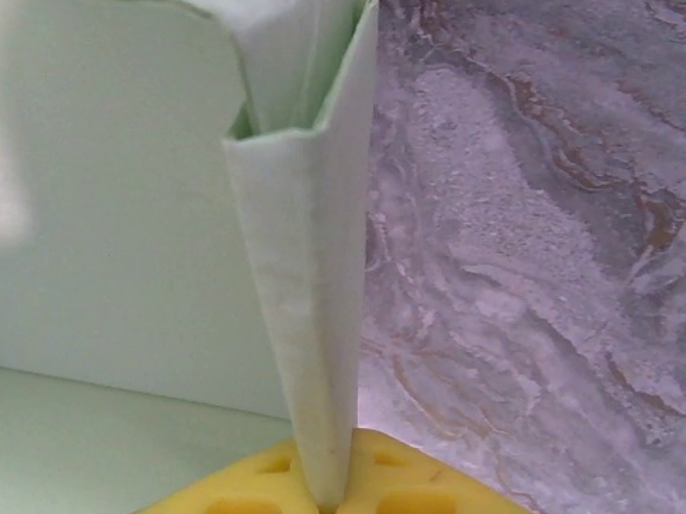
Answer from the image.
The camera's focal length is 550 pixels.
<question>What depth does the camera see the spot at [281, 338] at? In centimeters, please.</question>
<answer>Roughly 5.3 centimeters from the viewpoint.</answer>
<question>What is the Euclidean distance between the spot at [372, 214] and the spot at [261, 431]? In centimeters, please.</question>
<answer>Around 21.0 centimeters.</answer>
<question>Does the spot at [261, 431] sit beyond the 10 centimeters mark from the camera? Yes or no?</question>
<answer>Yes</answer>
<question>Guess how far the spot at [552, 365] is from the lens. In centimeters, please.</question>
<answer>Looks like 27.3 centimeters.</answer>
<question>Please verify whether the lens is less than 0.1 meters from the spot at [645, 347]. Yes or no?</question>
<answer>No</answer>
